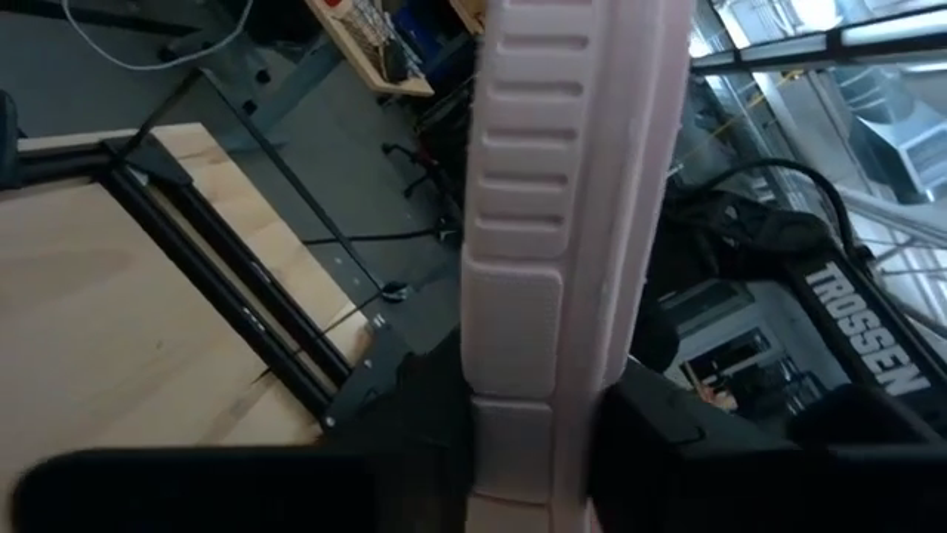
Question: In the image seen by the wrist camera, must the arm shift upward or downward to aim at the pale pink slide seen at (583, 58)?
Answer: Up

